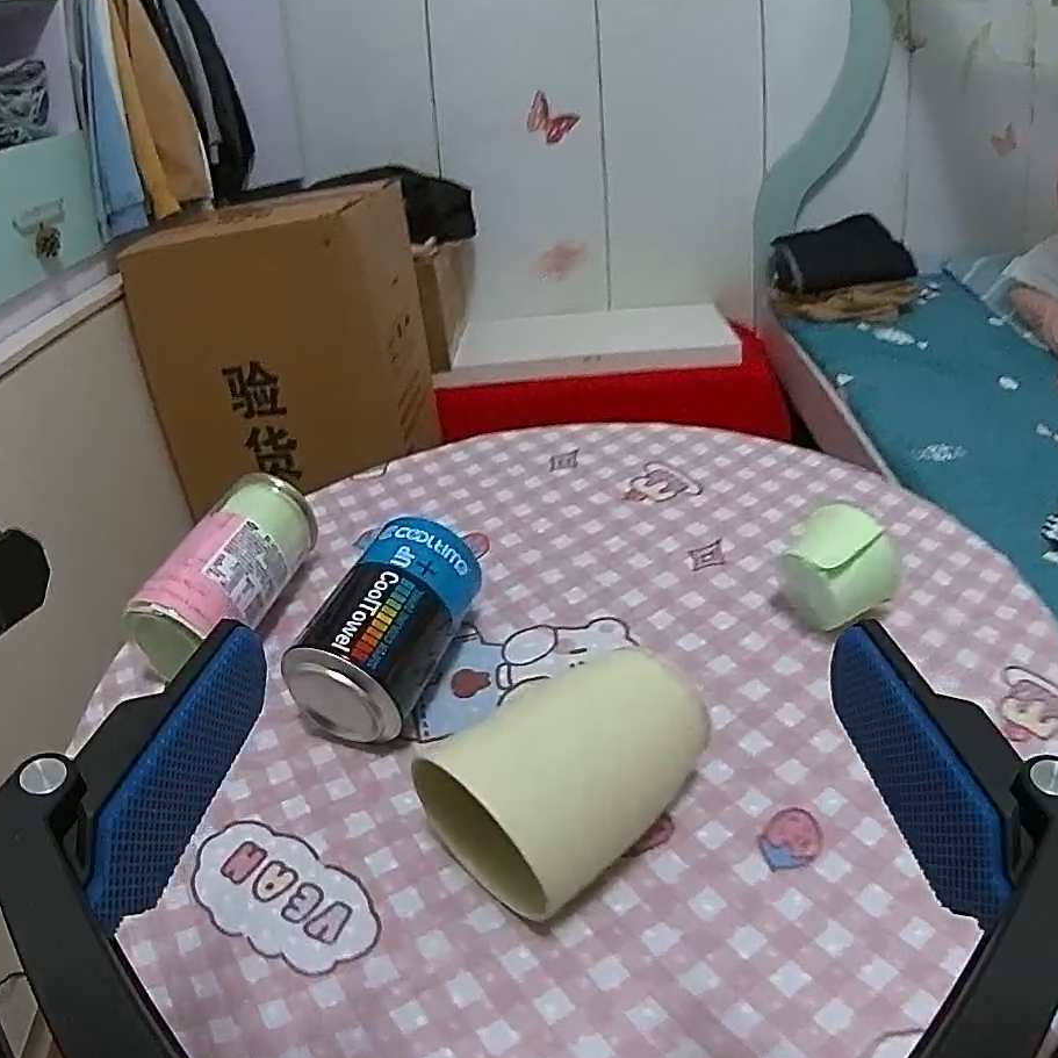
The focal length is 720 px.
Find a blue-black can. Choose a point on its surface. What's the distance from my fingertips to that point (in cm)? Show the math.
Where the fingertips would meet: at (554, 620), depth ≈ 12.9 cm
Blue-black can: at (362, 663), depth ≈ 29.4 cm
Ahead = object depth - fingertip depth = 29.4 - 12.9 = 16.5 cm
Right of the fingertips ≈ -8.3 cm
Down from the fingertips ≈ 6.9 cm
Straight-line distance = √(ahead² + right² + down²) = √(16.5² + (-8.3)² + 6.9²) = 19.7 cm
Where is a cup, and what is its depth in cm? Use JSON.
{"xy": [562, 779], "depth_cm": 22.2}
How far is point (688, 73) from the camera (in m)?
1.536
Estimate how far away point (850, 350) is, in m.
1.360
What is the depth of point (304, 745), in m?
0.321
